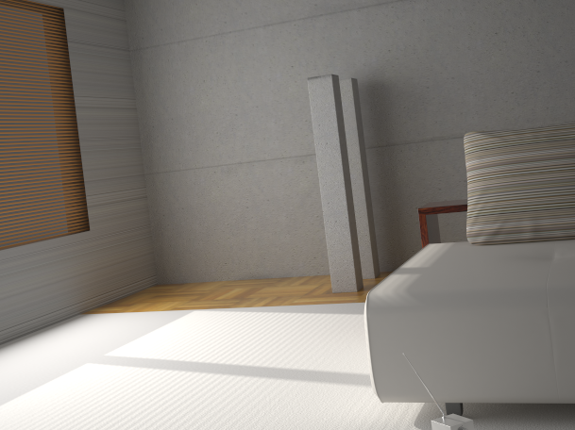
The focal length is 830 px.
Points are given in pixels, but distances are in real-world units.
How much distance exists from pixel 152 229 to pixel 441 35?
10.7 feet

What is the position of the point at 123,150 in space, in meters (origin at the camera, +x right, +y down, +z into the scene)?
(-1.54, -0.61, 7.73)

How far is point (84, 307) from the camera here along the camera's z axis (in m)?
6.93

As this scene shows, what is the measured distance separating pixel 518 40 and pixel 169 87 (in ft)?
10.4

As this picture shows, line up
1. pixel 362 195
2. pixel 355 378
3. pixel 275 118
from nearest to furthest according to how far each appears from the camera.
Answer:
pixel 355 378 < pixel 362 195 < pixel 275 118

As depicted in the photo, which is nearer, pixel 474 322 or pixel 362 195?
pixel 474 322

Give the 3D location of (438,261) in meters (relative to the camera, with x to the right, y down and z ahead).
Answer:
(0.71, 0.22, 4.05)

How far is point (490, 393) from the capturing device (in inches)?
127

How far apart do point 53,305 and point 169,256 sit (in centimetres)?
175

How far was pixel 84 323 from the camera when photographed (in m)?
6.39

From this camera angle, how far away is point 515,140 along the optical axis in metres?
4.56

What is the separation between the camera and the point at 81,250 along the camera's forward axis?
22.8 ft

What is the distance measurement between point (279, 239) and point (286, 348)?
9.44ft

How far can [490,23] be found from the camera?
22.7 feet

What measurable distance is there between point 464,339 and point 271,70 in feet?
15.6

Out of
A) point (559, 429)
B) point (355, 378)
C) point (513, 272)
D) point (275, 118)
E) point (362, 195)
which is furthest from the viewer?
point (275, 118)

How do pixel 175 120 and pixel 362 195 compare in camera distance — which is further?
pixel 175 120

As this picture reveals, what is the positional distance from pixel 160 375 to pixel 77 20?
12.7 ft

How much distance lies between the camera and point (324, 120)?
646 cm

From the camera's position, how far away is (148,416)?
3810 millimetres

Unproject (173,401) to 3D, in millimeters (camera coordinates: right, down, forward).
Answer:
(-548, 889, 4014)

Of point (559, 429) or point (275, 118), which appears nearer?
point (559, 429)

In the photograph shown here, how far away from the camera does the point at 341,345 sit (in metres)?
4.81
